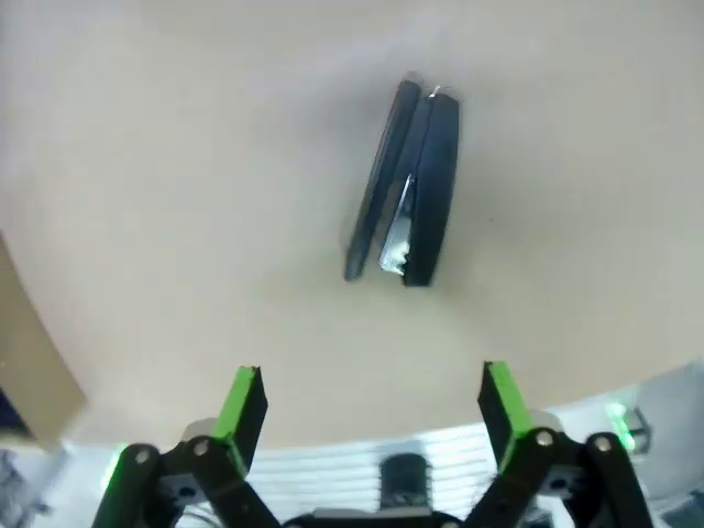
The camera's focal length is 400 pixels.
Prompt: Report the depth value at the point at 393,288.
Response: Approx. 27.0 centimeters

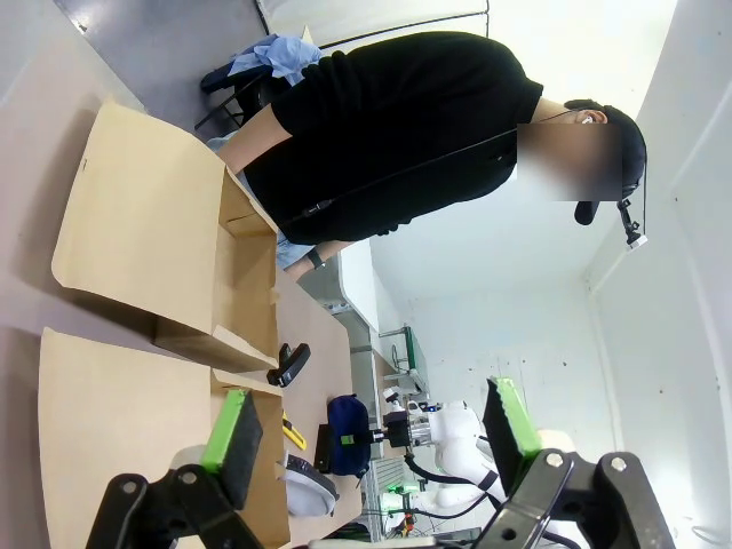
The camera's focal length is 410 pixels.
Prompt: Report the depth value at the point at 609,245.
Response: Approx. 338.9 centimeters

